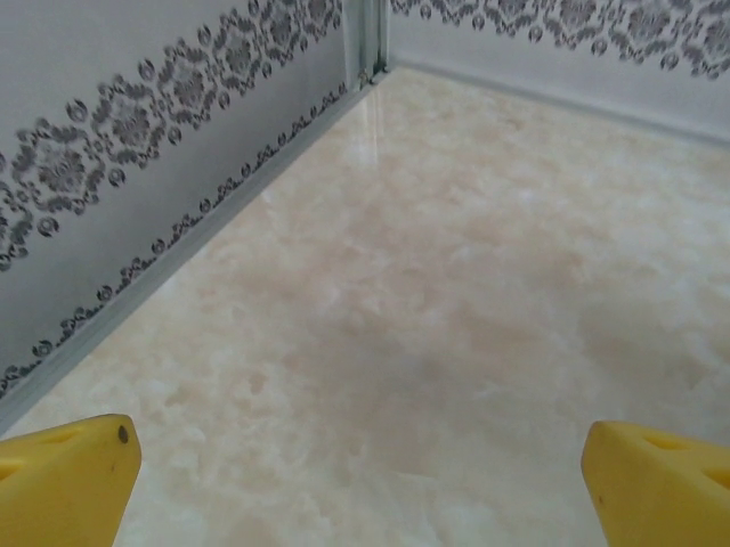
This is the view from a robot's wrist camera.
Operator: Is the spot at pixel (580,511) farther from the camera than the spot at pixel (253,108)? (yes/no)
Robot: no
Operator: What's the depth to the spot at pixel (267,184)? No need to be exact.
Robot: 391 millimetres
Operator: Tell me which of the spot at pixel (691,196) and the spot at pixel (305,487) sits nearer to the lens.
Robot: the spot at pixel (305,487)
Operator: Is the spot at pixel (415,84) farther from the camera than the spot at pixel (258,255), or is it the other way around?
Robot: the spot at pixel (415,84)
